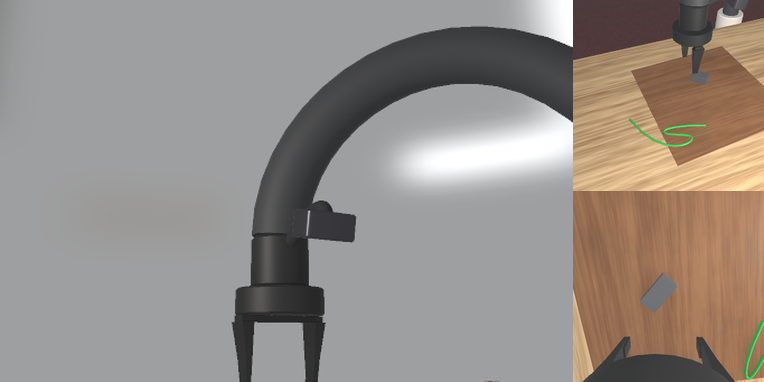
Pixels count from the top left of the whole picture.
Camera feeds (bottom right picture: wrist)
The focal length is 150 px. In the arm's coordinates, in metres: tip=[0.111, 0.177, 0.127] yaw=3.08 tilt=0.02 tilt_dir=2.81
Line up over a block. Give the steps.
Block: at (658, 293)
Spot straight below the gripper: (664, 313)
Error right in the picture: about -0.005 m
Error up in the picture: about 0.034 m
Picture right, in the arm's axes = (cos(yaw), sin(yaw)) = (cos(3.08), sin(3.08)) = (-0.998, 0.062)
Picture up, in the arm's axes = (-sin(yaw), cos(yaw)) = (-0.062, -0.998)
Move = error right * picture right + error up * picture up = -0.005 * (-0.998, 0.062) + 0.034 * (-0.062, -0.998) = (0.003, -0.034) m
Goal = tip + move = (0.111, 0.177) + (0.003, -0.034) = (0.114, 0.143) m
Length of the move = sqrt(0.003^2 + (-0.034)^2) = 0.034 m
Already lined up (within 0.02 m)? 0.034 >= 0.02, so no
